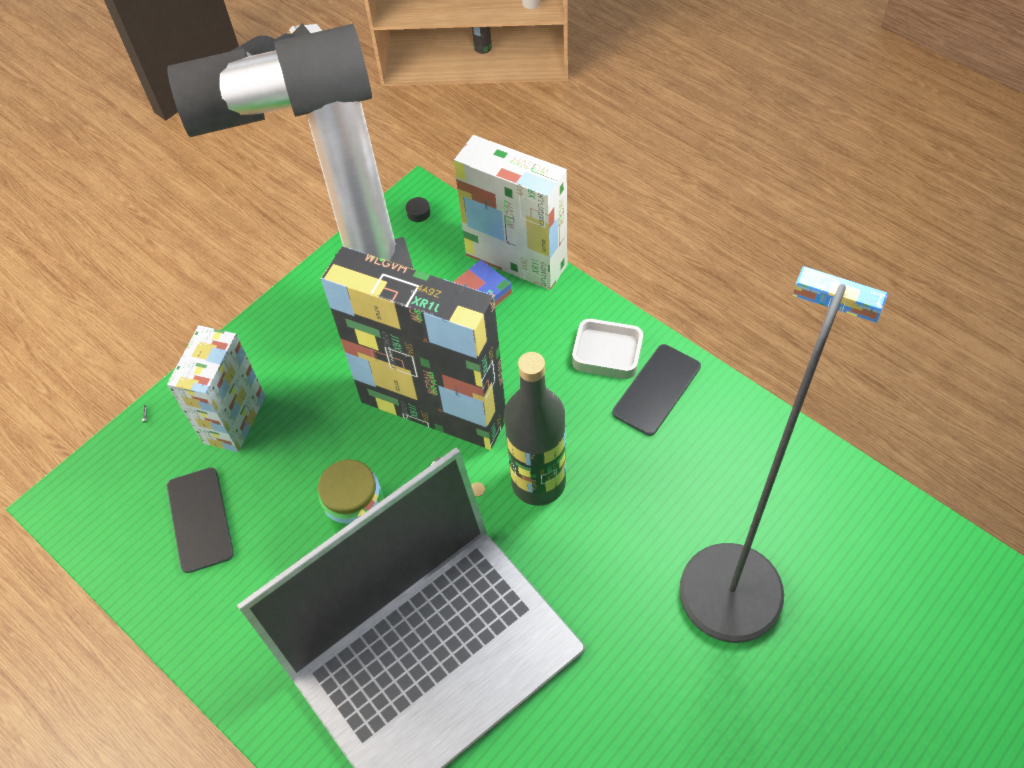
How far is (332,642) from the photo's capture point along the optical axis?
1343 mm

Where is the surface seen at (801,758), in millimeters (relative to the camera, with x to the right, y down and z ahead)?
(345, 446, 1267)

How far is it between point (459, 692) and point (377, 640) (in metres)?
0.126

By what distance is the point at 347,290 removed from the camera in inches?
51.38

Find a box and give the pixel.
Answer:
[217, 388]

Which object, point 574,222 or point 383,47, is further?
point 383,47

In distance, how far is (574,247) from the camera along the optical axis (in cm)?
275.1

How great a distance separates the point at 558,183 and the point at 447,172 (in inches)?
58.08

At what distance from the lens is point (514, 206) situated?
5.011 feet

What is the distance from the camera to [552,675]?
1323 millimetres

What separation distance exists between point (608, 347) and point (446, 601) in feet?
1.500

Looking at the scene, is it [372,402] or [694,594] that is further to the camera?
[372,402]

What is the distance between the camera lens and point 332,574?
49.68 inches

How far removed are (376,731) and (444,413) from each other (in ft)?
1.404

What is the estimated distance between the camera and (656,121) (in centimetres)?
297.5

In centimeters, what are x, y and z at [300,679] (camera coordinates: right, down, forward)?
(-26.6, 37.1, 133.5)

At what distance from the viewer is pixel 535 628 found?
4.445 feet

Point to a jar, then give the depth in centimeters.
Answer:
[347, 492], 137.8 centimeters
